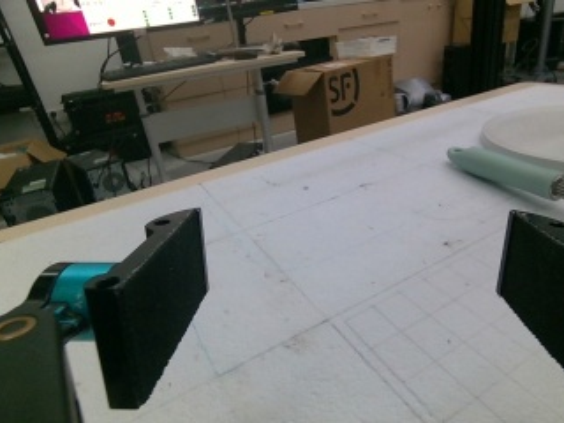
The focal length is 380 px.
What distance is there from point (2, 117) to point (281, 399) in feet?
10.29

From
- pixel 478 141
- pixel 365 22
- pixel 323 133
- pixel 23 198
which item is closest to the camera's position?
pixel 478 141

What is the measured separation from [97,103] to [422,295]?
2683 mm

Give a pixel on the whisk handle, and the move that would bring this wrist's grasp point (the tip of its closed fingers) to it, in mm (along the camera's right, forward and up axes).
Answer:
[506,173], offset (165, 186, 39)

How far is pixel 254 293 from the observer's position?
9.61 inches

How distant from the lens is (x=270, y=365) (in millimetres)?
192

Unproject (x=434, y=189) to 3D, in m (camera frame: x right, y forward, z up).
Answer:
(0.137, 0.332, 0.020)

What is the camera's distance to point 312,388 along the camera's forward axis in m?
0.18

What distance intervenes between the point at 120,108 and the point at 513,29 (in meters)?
3.08

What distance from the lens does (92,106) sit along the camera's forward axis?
249.4 centimetres

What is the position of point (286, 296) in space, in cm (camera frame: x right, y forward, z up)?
(0.3, 23.7, -5.3)

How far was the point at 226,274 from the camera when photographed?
0.27 metres

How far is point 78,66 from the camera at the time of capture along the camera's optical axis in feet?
8.89

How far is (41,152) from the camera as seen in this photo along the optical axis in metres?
2.25

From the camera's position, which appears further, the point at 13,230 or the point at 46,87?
the point at 46,87

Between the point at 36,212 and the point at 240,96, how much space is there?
1.55m

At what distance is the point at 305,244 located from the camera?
286 millimetres

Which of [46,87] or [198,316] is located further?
[46,87]
